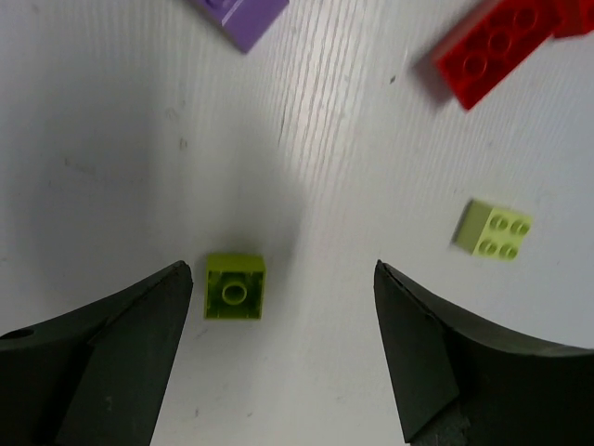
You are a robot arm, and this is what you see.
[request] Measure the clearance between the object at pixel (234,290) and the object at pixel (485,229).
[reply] About 12.5cm
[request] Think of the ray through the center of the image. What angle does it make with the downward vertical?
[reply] About 23 deg
